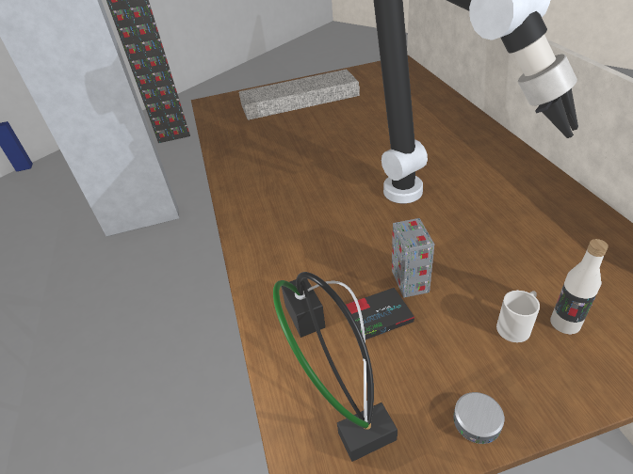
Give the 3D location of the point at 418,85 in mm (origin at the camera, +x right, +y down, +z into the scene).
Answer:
(436, -648, 1950)

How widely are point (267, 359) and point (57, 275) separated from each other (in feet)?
5.64

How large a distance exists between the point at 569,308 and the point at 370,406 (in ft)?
1.50

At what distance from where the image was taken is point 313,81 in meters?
1.93

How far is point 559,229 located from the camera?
1.21 metres

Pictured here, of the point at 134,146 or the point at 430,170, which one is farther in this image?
the point at 134,146

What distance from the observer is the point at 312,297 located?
1.01 metres

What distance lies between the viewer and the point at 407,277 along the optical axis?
1.04m

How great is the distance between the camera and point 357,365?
96.0 centimetres

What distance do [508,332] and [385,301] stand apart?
10.47 inches

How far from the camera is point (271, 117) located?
185.3 centimetres

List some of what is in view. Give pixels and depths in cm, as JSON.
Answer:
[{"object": "bottle", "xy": [579, 290], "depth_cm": 88.4}, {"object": "can", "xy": [478, 418], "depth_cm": 81.6}, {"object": "mug", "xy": [513, 322], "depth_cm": 92.8}, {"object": "box", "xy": [381, 312], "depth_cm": 103.2}]

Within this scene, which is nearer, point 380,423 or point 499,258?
point 380,423

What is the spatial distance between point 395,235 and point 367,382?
0.36 metres

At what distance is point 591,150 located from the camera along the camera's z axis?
127.3cm

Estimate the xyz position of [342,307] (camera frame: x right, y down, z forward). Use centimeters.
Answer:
(4.8, 12.8, 83.7)

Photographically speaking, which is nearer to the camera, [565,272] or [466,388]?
[466,388]

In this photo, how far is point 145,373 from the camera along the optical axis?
178.0 centimetres
